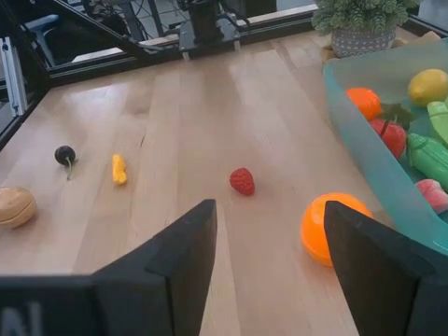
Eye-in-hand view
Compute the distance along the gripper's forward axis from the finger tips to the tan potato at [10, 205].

The tan potato at [10, 205]: 17.4 centimetres.

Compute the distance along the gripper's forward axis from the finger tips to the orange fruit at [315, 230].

The orange fruit at [315, 230]: 9.8 centimetres.

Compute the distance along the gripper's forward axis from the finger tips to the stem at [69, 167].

The stem at [69, 167]: 27.2 centimetres.

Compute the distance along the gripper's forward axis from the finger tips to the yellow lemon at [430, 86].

The yellow lemon at [430, 86]: 25.4 centimetres.

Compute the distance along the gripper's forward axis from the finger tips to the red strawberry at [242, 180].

The red strawberry at [242, 180]: 18.2 centimetres.

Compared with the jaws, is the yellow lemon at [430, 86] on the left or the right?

I'd say right.

